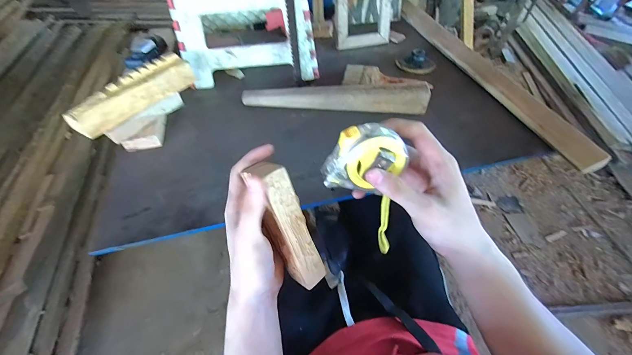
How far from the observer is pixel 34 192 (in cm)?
102.1

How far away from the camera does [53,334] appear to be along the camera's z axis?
856 mm

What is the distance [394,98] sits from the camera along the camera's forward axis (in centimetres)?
52.6

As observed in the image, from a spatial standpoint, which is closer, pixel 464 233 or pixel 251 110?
pixel 464 233

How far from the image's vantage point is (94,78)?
1.471 m

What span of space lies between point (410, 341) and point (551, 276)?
1.038 m

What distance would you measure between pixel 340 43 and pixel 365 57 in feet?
0.243

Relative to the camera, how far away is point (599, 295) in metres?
1.006

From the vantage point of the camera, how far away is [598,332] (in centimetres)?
93.0

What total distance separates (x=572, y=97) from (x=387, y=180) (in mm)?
2011

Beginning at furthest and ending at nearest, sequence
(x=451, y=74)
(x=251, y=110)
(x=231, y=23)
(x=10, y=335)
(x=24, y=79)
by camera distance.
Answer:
(x=24, y=79), (x=10, y=335), (x=231, y=23), (x=451, y=74), (x=251, y=110)

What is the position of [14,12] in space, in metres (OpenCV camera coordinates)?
(-1.404, -0.771, 1.273)

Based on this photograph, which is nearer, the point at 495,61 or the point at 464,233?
the point at 464,233

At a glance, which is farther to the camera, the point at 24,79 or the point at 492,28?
the point at 492,28

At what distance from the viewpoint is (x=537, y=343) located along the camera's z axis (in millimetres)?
271

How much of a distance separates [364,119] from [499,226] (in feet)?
3.342

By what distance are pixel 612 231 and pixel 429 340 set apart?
4.379 feet

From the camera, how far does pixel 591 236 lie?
115.4 cm

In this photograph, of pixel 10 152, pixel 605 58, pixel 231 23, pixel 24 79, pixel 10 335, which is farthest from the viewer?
pixel 605 58

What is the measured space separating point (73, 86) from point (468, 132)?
5.850 ft

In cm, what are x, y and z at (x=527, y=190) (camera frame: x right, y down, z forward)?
(104.8, 6.4, 135.5)

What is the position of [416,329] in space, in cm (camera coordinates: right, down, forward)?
(14.7, 22.2, 39.9)

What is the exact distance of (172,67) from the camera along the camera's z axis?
0.497 meters
